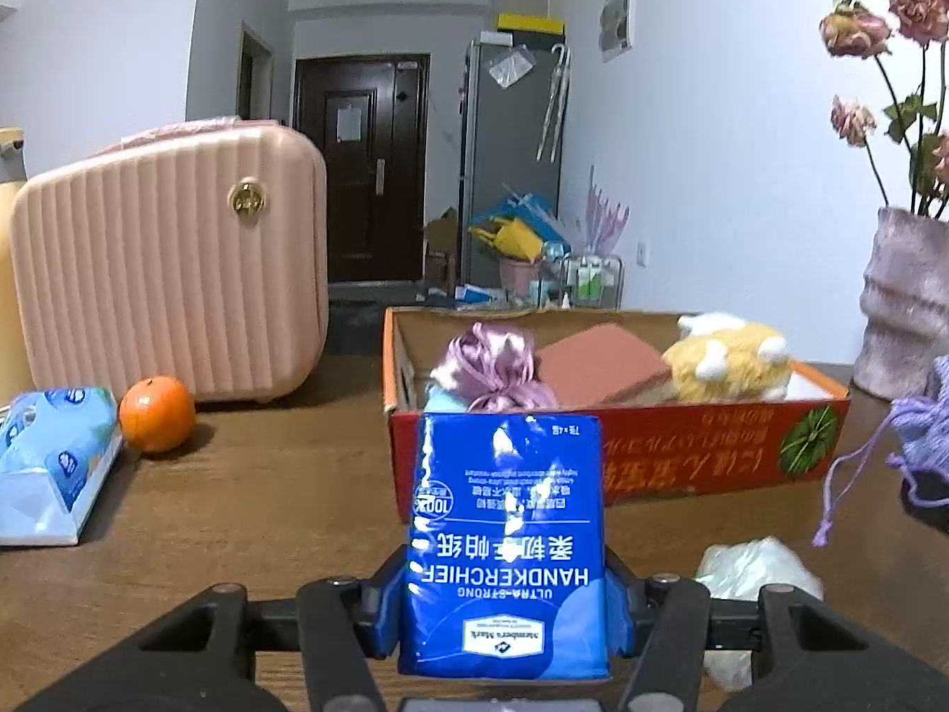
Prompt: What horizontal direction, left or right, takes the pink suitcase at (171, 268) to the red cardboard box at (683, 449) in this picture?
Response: Right

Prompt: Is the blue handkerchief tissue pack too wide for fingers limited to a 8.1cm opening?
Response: Nope

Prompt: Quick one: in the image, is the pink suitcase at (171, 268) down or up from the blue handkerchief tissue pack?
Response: Up

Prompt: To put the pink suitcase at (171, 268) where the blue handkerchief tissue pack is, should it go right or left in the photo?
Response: Right

